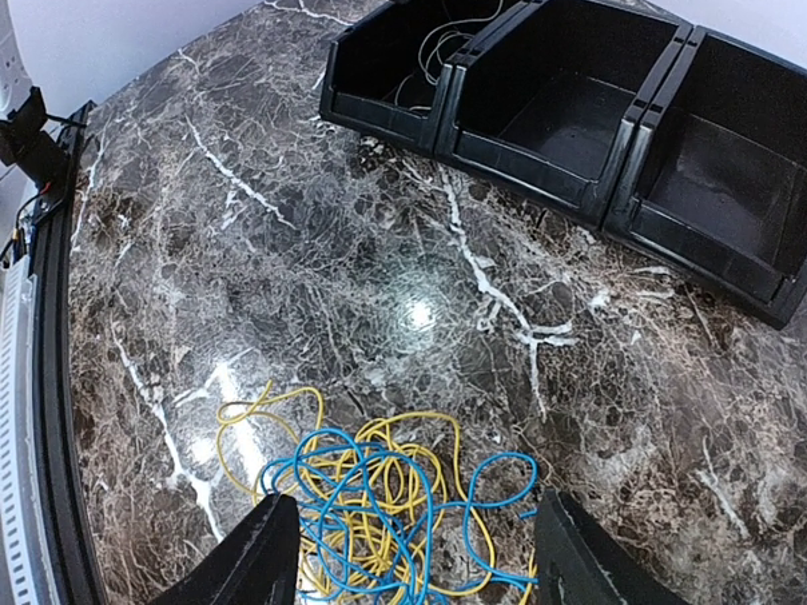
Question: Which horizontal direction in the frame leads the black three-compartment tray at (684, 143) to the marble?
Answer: Left.

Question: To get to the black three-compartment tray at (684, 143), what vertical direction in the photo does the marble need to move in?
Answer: Up.

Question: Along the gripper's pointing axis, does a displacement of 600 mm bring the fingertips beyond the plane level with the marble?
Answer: Yes.

